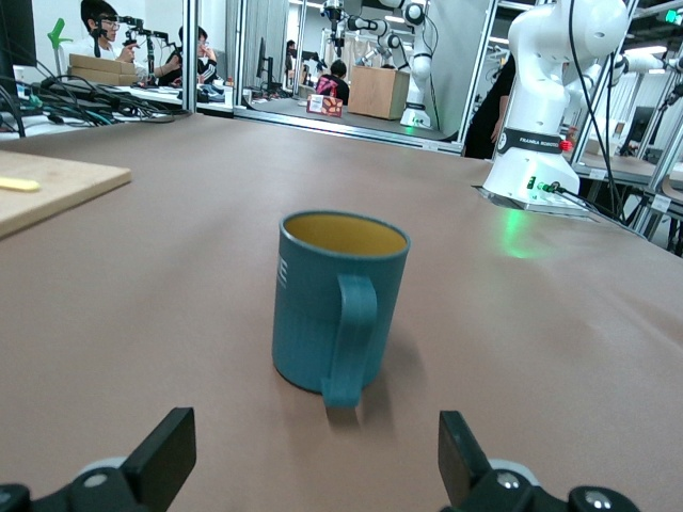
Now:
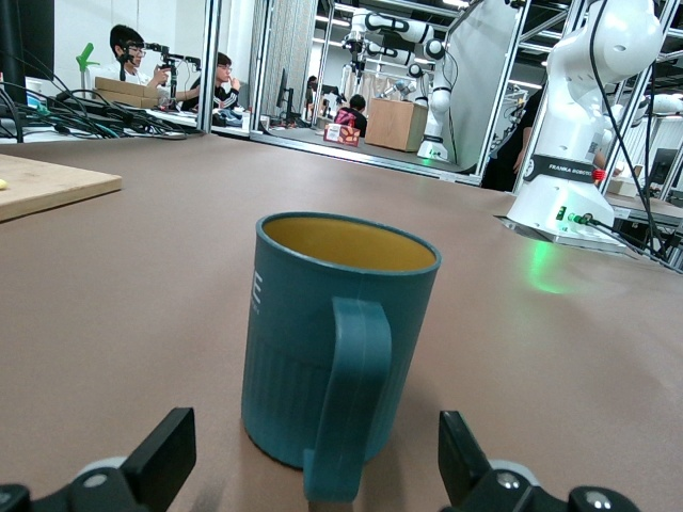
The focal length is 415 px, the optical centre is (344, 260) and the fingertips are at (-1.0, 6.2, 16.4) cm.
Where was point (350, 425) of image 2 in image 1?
[353, 355]
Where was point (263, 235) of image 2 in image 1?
[284, 232]
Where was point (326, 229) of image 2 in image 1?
[328, 223]
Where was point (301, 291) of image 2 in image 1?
[315, 271]
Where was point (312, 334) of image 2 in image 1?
[324, 300]
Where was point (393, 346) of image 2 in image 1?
[378, 307]
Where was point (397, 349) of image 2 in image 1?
[381, 308]
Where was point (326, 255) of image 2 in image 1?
[330, 244]
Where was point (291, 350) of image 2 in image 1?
[311, 311]
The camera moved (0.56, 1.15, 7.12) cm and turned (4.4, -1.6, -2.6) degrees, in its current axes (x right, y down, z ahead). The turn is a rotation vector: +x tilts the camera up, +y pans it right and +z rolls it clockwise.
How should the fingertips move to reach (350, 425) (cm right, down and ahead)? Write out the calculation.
In image 1: (353, 355)
Lens distortion: small
With the camera's turn undone = (353, 355) rotated by (-4.4, 1.6, 2.6) degrees = (360, 390)
Disparity in y = 390 − 425 = -35 px
Pixels from centre = 390 − 260 = 130 px
Depth = (focal length × move down − pixels from centre × move ahead) / disparity = (415 × 1.15 − 130 × 7.12) / (-35) = (477.25 − 925.6) / (-35) = -448.35 / (-35) = 12.8 cm
Right of the camera = (x − centre x) × depth / focal length = (350 − 344) × 12.8 / 415 = 0.2 cm
Down from the camera = (y − centre y) × depth / focal length = (425 − 260) × 12.8 / 415 = 5.1 cm
Offset = (right, down, depth) − fingertips = (0.2, 5.1, 12.8) − (-1.0, 6.2, 16.4) = (1.2, -1.1, -3.6) cm
If I closed now, would that point be between the fingertips? maybe
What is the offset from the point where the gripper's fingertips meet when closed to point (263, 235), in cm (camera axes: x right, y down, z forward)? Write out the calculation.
In image 1: (284, 232)
Lens distortion: small
With the camera's turn undone = (284, 232) rotated by (-4.4, 1.6, 2.6) degrees = (297, 262)
Disparity in x = 297 − 263 = 34 px
Pixels from centre = 297 − 344 = -47 px
Depth = (focal length × move right − pixels from centre × move ahead) / disparity = (415 × 0.56 − (-47) × 7.12) / 34 = (232.4 − (-334.64)) / 34 = 567.04 / 34 = 16.7 cm
Right of the camera = (x − centre x) × depth / focal length = (263 − 344) × 16.7 / 415 = -3.3 cm
Down from the camera = (y − centre y) × depth / focal length = (235 − 260) × 16.7 / 415 = -1.0 cm
Offset = (right, down, depth) − fingertips = (-3.3, -1.0, 16.7) − (-1.0, 6.2, 16.4) = (-2.3, -7.2, 0.3) cm
If I closed now, would that point be between the fingertips? no
